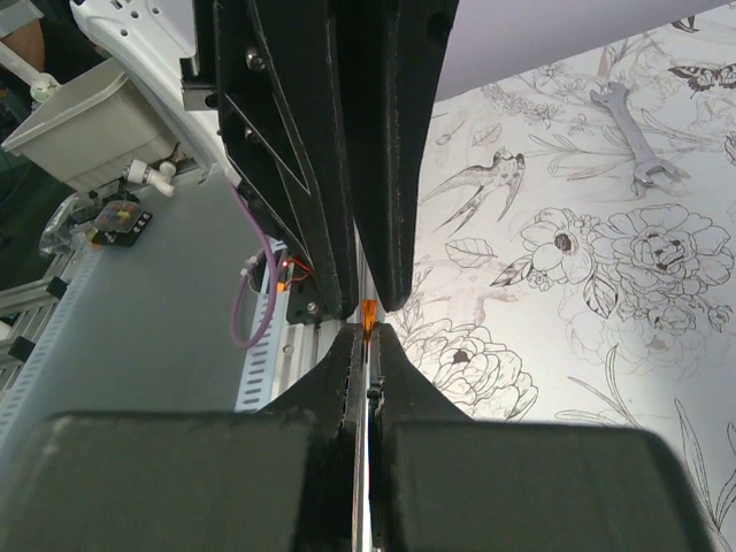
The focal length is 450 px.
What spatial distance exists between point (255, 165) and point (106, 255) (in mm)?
714

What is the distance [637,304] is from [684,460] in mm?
127

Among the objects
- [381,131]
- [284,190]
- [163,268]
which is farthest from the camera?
[163,268]

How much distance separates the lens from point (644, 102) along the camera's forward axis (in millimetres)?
516

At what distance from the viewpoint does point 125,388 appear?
0.535 metres

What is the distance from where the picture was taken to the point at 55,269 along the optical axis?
2.579 feet

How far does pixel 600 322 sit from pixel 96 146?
84.0 centimetres

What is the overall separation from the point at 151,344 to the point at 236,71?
1.682ft

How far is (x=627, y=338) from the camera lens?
1.183 feet

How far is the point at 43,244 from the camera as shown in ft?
2.635

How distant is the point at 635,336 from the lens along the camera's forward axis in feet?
1.179

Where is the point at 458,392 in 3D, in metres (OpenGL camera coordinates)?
(0.074, -0.097, -0.385)

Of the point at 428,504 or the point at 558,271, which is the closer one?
the point at 428,504

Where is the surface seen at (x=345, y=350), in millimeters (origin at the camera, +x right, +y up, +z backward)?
(-7, -18, -113)

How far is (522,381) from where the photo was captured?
372 millimetres

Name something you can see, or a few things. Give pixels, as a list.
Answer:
- orange fuse (368, 313)

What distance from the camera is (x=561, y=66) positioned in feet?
2.024

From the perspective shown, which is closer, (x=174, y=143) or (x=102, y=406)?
(x=102, y=406)
